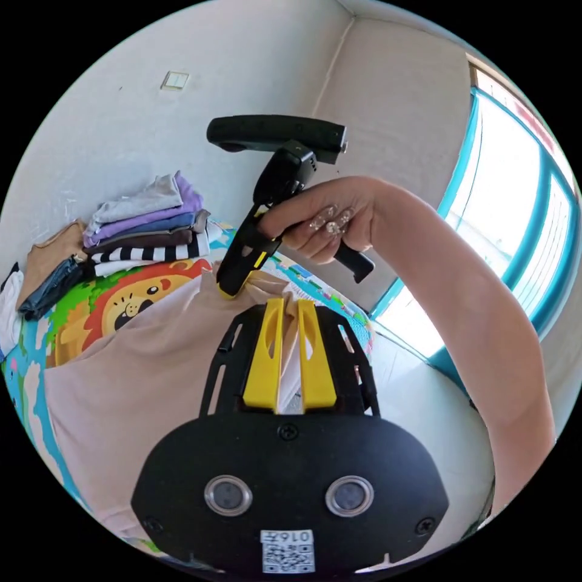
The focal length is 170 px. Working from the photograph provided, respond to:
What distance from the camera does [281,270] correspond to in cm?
50.0
